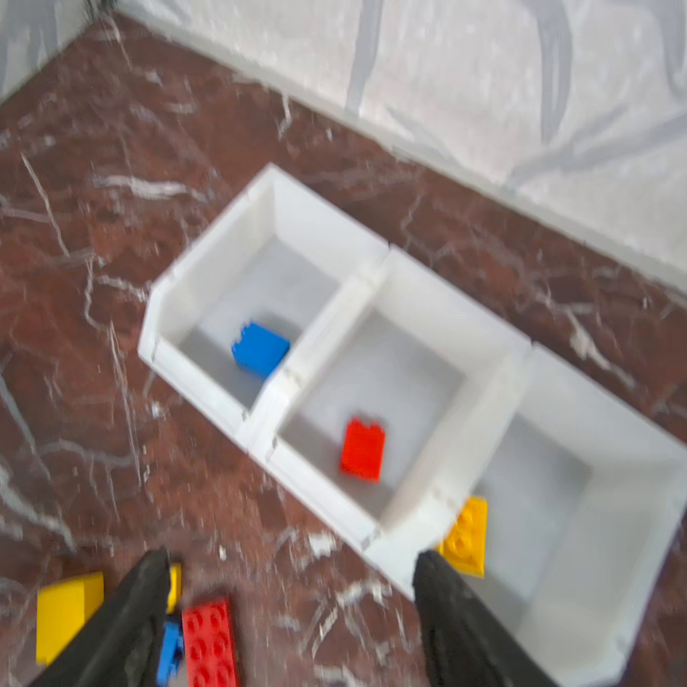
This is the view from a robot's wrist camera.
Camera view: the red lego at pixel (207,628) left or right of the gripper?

Left, I think.

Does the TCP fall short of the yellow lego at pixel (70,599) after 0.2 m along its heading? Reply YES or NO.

NO

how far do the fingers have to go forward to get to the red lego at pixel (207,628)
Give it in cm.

Approx. 9.8 cm.

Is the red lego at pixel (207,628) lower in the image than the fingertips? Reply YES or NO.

YES.

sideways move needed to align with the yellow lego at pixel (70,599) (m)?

Estimate: 0.147 m left.

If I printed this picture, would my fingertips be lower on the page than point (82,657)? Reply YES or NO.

NO.

